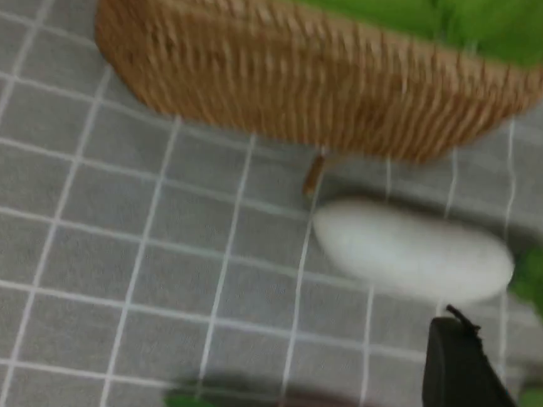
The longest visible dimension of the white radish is 131 millimetres.
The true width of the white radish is 53 millimetres.
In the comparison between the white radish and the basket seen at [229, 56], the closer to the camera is the basket.
